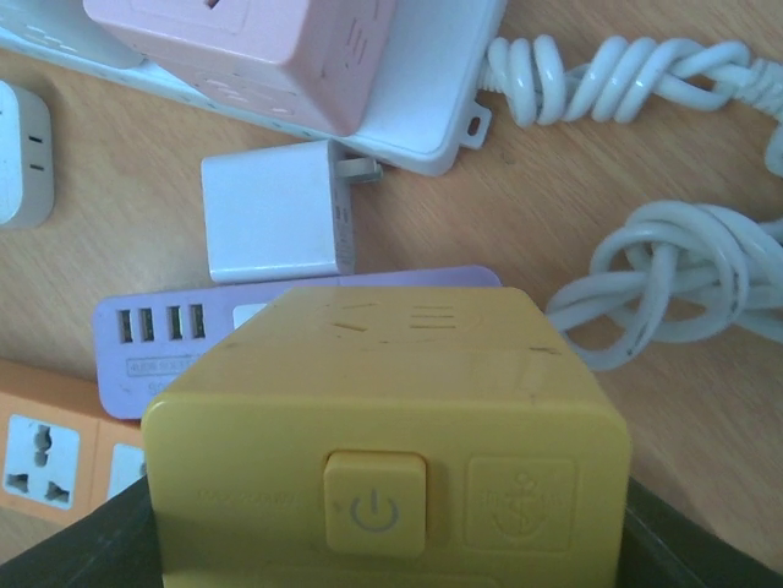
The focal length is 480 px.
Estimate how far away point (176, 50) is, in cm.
12.1
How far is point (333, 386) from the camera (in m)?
0.058
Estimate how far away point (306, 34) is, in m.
0.110
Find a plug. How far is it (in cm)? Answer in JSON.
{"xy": [278, 217], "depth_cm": 17.4}
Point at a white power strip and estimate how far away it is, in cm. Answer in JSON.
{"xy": [425, 115], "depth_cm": 16.1}
